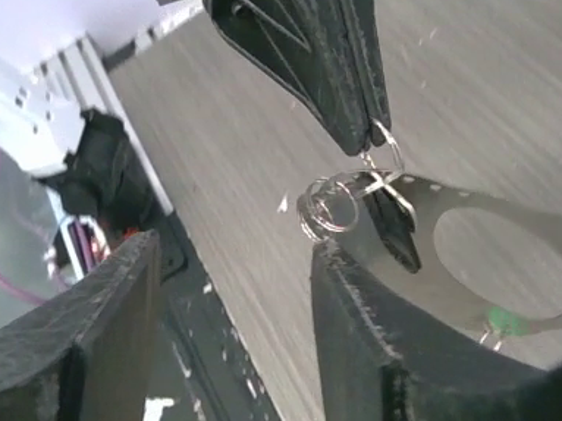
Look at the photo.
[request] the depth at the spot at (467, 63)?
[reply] Somewhere near 0.638 metres.
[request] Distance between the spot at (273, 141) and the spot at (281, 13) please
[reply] Somewhere around 0.467 metres.
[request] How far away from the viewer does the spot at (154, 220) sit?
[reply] It's roughly 0.674 metres from the lens.
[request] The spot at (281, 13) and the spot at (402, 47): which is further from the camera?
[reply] The spot at (402, 47) lies farther out.
